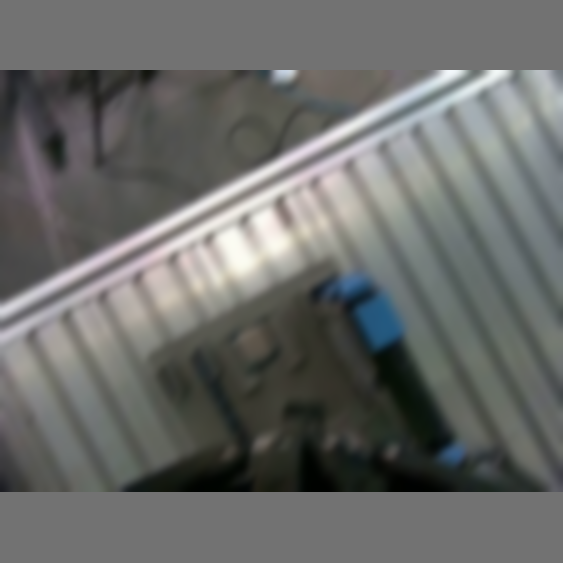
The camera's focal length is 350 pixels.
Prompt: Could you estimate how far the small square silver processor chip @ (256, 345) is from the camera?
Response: 32.8 centimetres.

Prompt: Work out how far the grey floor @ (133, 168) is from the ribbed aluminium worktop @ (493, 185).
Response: 115.7 centimetres.

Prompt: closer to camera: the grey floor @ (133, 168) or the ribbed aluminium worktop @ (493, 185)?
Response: The ribbed aluminium worktop.

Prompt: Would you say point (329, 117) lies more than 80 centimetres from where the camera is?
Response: Yes.

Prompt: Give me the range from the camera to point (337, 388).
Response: 33.7 centimetres.

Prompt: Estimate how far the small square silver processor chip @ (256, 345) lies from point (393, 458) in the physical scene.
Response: 23.1 centimetres.

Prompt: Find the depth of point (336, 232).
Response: 35.3 centimetres.

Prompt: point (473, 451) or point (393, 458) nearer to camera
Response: Point (393, 458).

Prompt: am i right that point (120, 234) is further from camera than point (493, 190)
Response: Yes.

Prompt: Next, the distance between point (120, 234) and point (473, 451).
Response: 118.5 centimetres.

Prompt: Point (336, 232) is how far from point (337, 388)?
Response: 15.4 centimetres.

